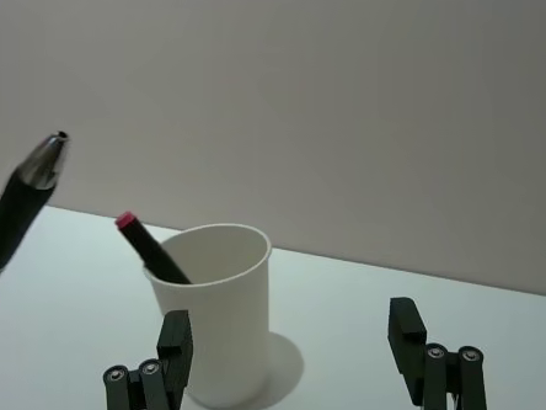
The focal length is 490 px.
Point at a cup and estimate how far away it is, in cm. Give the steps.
Position in the image: (223, 257)
Edges: (204, 404), (209, 225)
Span in pixels = √((209 - 204)² + (404 - 225)²) = 179 px
Actual span ≈ 12.9 cm
Depth = focal length × actual span / span in pixels = 490 × 12.9 / 179 = 35.3 cm
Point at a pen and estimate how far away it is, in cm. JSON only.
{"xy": [31, 184], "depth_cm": 12.3}
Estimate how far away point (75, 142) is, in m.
0.671
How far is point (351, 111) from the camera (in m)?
0.470
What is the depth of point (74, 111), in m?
0.649
